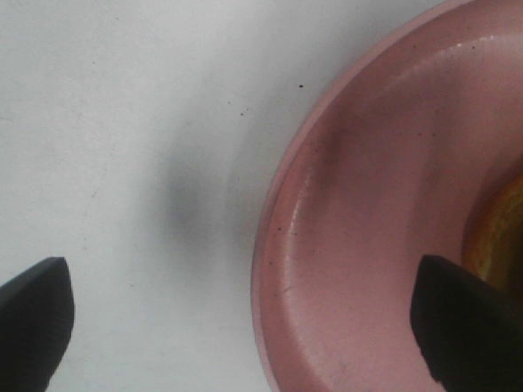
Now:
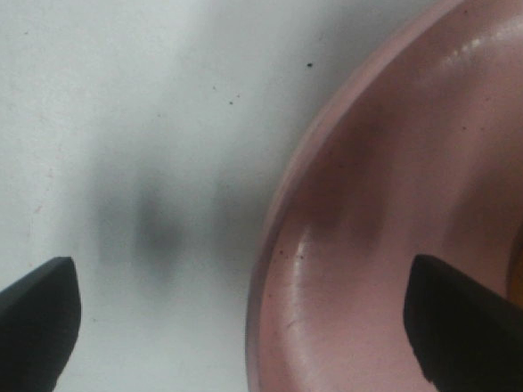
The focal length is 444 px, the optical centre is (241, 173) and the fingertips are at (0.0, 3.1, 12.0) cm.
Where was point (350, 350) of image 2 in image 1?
[335, 314]
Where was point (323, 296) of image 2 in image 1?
[313, 267]
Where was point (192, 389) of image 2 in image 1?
[208, 347]
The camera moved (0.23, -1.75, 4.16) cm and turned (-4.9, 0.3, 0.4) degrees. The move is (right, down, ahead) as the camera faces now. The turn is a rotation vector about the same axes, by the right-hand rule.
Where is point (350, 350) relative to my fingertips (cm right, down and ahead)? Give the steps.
In image 1: (335, 314)
Lens distortion: small
Without the rotation = (335, 314) rotated by (4.9, -0.3, -0.4) degrees = (331, 272)
Disparity in y = 272 - 350 = -78 px
Pixels from centre = 272 - 173 = 99 px
Depth = (focal length * move down - pixels from centre * move ahead) / disparity = (444 * (-1.75) - 99 * 4.16) / (-78) = (-777 - 411.84) / (-78) = -1188.84 / (-78) = 15.2 cm
Right of the camera = (x - centre x) * depth / focal length = (350 - 241) * 15.2 / 444 = 3.7 cm
Down from the camera = (y - centre y) * depth / focal length = (350 - 173) * 15.2 / 444 = 6.1 cm
Offset = (right, down, depth) - fingertips = (3.7, 6.1, 15.2) - (0.0, 3.1, 12.0) = (3.7, 3.0, 3.2) cm
Is that point where the fingertips would close? no
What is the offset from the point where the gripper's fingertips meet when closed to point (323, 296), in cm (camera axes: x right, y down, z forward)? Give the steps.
In image 1: (313, 267)
Lens distortion: small
Without the rotation = (313, 267) rotated by (4.9, -0.3, -0.4) degrees = (310, 227)
Disparity in y = 227 - 296 = -69 px
Pixels from centre = 227 - 173 = 54 px
Depth = (focal length * move down - pixels from centre * move ahead) / disparity = (444 * (-1.75) - 54 * 4.16) / (-69) = (-777 - 224.64) / (-69) = -1001.64 / (-69) = 14.5 cm
Right of the camera = (x - centre x) * depth / focal length = (323 - 241) * 14.5 / 444 = 2.7 cm
Down from the camera = (y - centre y) * depth / focal length = (296 - 173) * 14.5 / 444 = 4.0 cm
Offset = (right, down, depth) - fingertips = (2.7, 4.0, 14.5) - (0.0, 3.1, 12.0) = (2.7, 0.9, 2.5) cm
Is that point where the fingertips would close? no
